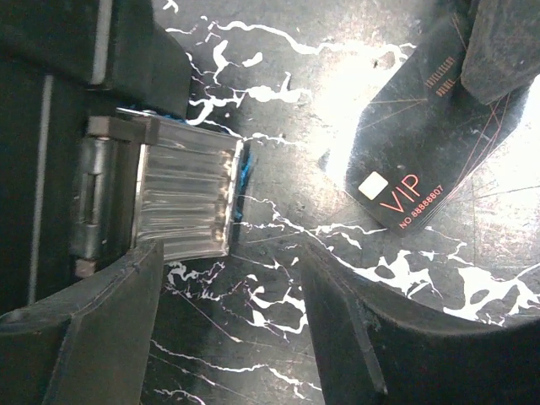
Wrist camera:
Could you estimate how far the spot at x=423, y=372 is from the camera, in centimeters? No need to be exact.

6 cm from the camera.

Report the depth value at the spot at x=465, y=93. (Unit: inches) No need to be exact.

The depth is 6 in.

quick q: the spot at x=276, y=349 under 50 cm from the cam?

yes

